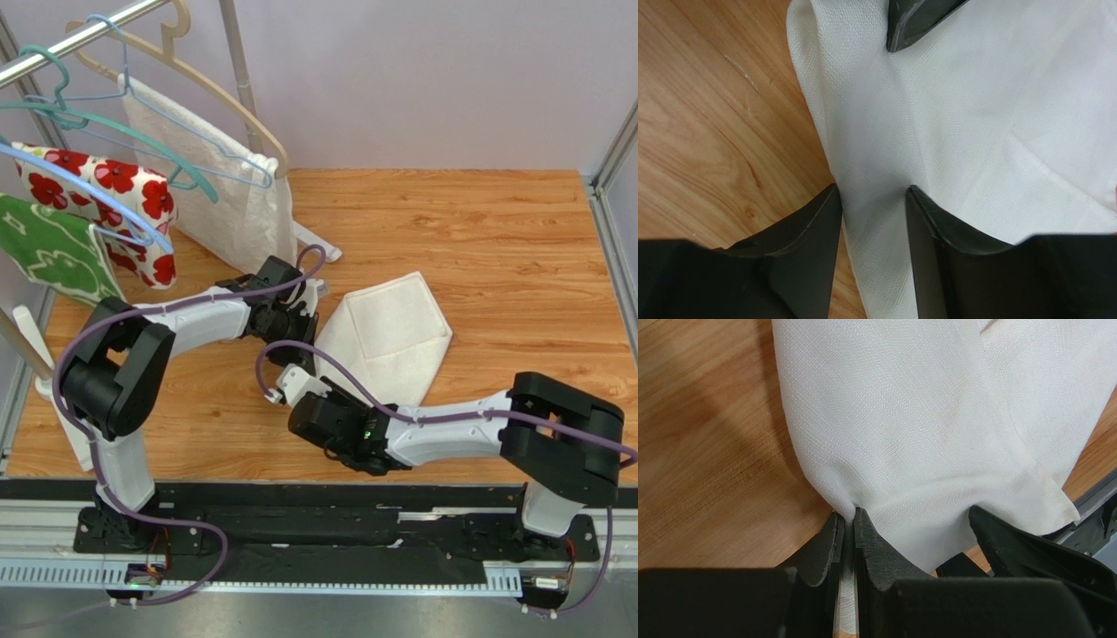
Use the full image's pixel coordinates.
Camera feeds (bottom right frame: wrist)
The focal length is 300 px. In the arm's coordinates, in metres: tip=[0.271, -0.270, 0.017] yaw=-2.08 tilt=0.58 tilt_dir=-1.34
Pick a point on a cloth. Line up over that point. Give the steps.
Cloth: pixel (925, 414)
Spot straight below the gripper: (843, 508)
Error right in the picture ≈ 0.043 m
Error up in the picture ≈ 0.047 m
Picture right, in the arm's axes = (cos(yaw), sin(yaw)) = (cos(-2.08), sin(-2.08)) = (-0.487, -0.873)
Picture up, in the arm's axes = (-sin(yaw), cos(yaw)) = (0.873, -0.487)
Move = error right × picture right + error up × picture up = 0.043 × (-0.487, -0.873) + 0.047 × (0.873, -0.487) = (0.020, -0.060) m
New position = tip + move = (0.271, -0.270) + (0.020, -0.060) = (0.291, -0.330) m
Distance to move = √(0.020² + (-0.060)²) = 0.063 m
Lined up before moving (within 0.02 m)? 0.063 ≥ 0.02, so no
